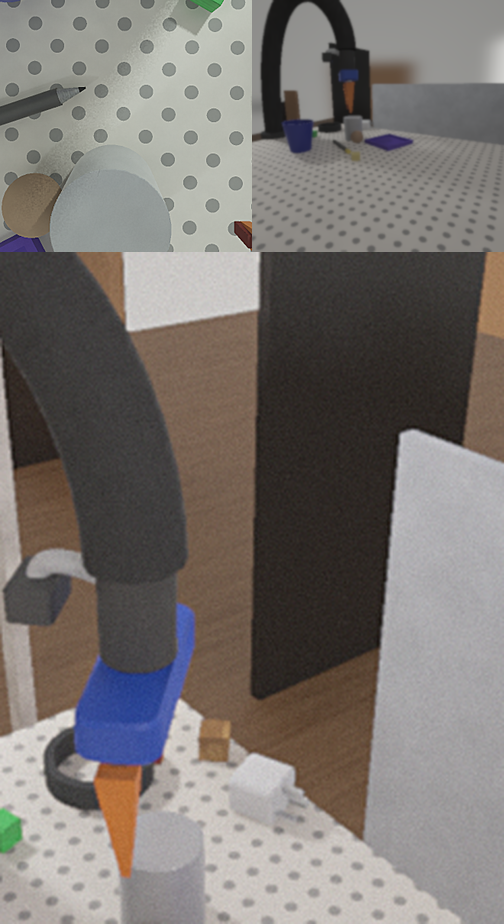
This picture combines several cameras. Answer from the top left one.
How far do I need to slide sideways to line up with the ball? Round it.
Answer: left: 0.05 m
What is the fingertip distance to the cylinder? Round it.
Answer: 0.02 m
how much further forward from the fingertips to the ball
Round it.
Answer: 0.06 m
